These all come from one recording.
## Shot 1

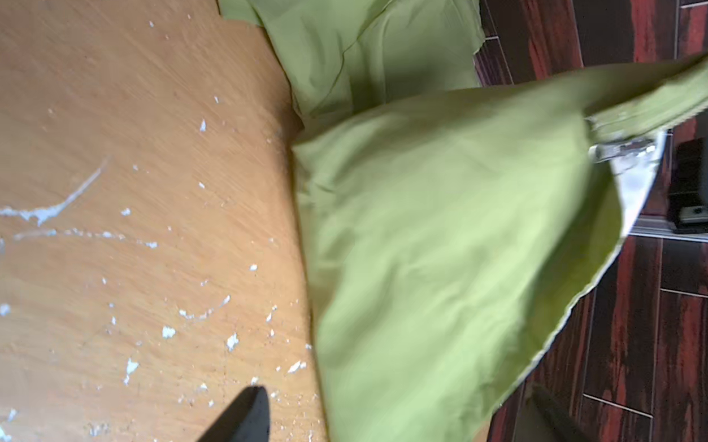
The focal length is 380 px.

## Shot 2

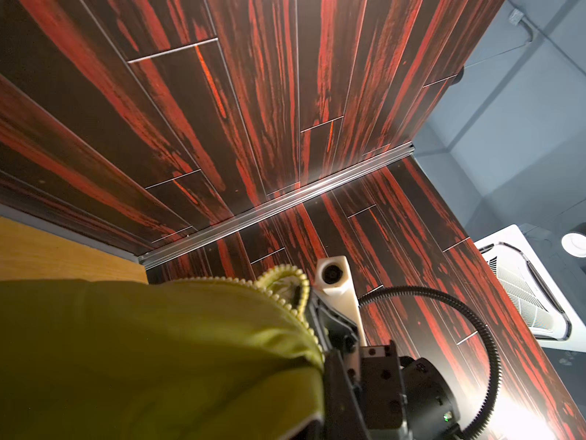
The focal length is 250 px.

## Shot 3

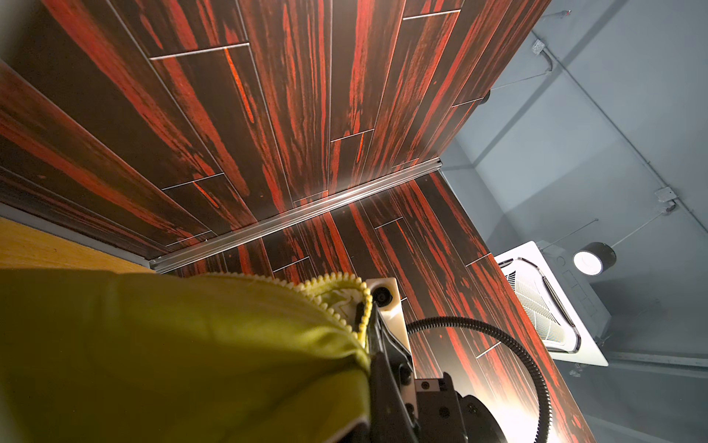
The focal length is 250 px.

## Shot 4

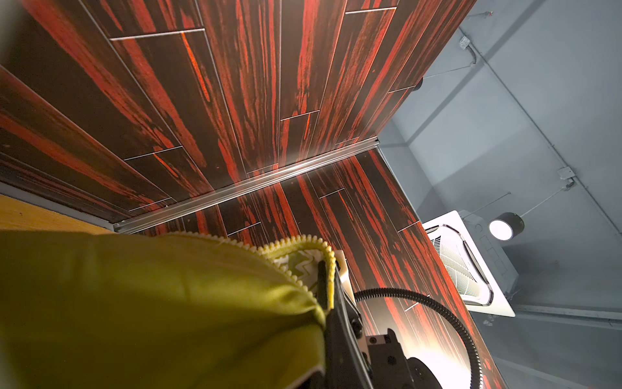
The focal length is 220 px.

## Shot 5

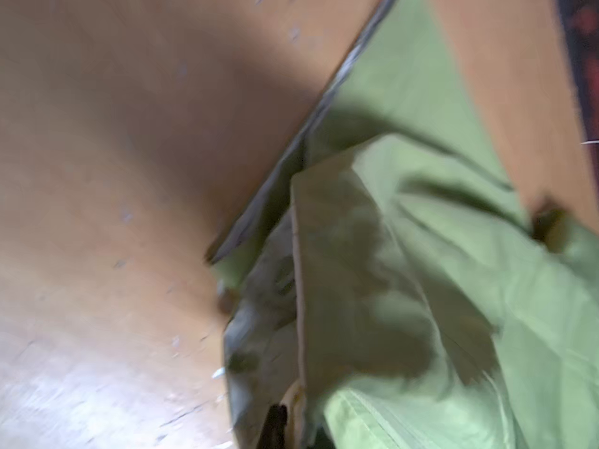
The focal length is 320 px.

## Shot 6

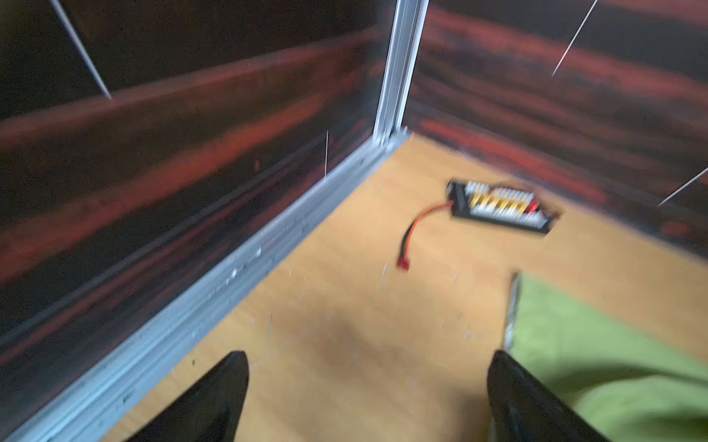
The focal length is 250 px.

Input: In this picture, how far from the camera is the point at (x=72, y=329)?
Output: The point at (x=72, y=329) appears at a camera distance of 0.199 meters.
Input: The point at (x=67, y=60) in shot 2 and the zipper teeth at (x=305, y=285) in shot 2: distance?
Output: A straight line from the point at (x=67, y=60) in shot 2 to the zipper teeth at (x=305, y=285) in shot 2 would be 0.356 meters long.
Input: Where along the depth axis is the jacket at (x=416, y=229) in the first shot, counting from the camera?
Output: The jacket at (x=416, y=229) in the first shot has a depth from the camera of 0.287 meters.
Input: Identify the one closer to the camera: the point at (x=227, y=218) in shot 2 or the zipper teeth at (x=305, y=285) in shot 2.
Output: The nearer to the camera, of the point at (x=227, y=218) in shot 2 and the zipper teeth at (x=305, y=285) in shot 2, is the zipper teeth at (x=305, y=285) in shot 2.
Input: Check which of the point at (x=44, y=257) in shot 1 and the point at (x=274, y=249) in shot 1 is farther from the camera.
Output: Ranking the point at (x=44, y=257) in shot 1 and the point at (x=274, y=249) in shot 1 by depth, the farther comes out as the point at (x=274, y=249) in shot 1.
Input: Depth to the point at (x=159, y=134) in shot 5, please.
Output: In camera coordinates, the point at (x=159, y=134) in shot 5 has a depth of 0.159 meters.
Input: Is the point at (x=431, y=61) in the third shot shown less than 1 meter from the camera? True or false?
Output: true
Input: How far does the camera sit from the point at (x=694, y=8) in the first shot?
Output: The distance between the lens and the point at (x=694, y=8) in the first shot is 0.393 meters.
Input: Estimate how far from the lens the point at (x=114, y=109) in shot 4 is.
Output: The estimated depth of the point at (x=114, y=109) in shot 4 from the camera is 0.343 meters.
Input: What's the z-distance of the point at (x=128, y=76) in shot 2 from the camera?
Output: The estimated depth of the point at (x=128, y=76) in shot 2 from the camera is 0.333 meters.
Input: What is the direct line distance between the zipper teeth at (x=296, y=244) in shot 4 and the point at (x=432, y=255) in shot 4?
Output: A straight line from the zipper teeth at (x=296, y=244) in shot 4 to the point at (x=432, y=255) in shot 4 would be 0.854 meters long.
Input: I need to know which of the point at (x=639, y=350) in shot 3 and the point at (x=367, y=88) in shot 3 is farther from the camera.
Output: Of the point at (x=639, y=350) in shot 3 and the point at (x=367, y=88) in shot 3, the more distant from the viewpoint is the point at (x=639, y=350) in shot 3.
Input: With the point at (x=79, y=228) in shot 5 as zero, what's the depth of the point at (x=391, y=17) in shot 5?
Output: The depth offset of the point at (x=391, y=17) in shot 5 relative to the point at (x=79, y=228) in shot 5 is 0.097 meters.
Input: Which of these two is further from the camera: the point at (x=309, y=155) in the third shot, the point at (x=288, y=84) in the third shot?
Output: Of the point at (x=309, y=155) in the third shot and the point at (x=288, y=84) in the third shot, the one sitting further away is the point at (x=309, y=155) in the third shot.
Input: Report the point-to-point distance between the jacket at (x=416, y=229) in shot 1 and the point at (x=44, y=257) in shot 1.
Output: Measured in 3D, the distance from the jacket at (x=416, y=229) in shot 1 to the point at (x=44, y=257) in shot 1 is 0.222 meters.
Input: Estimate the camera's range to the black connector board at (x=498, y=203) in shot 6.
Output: The depth of the black connector board at (x=498, y=203) in shot 6 is 0.356 meters.
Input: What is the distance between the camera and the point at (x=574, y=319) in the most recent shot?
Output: The point at (x=574, y=319) in the most recent shot is at a depth of 0.274 meters.
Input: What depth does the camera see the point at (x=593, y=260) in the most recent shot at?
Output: The distance between the lens and the point at (x=593, y=260) in the most recent shot is 0.337 meters.
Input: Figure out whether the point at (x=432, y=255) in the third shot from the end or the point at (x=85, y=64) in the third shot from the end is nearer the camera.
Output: Between the point at (x=85, y=64) in the third shot from the end and the point at (x=432, y=255) in the third shot from the end, the lens is nearest to the point at (x=85, y=64) in the third shot from the end.
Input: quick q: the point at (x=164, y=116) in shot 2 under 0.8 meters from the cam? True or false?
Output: true
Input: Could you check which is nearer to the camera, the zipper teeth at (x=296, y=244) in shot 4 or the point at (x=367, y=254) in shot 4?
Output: Looking at the zipper teeth at (x=296, y=244) in shot 4 and the point at (x=367, y=254) in shot 4, what sits nearer the lens is the zipper teeth at (x=296, y=244) in shot 4.
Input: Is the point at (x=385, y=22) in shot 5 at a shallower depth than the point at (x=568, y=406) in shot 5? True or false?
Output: true
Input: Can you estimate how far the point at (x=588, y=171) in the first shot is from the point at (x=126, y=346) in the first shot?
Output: The straight-line distance between the point at (x=126, y=346) in the first shot and the point at (x=588, y=171) in the first shot is 0.310 meters.
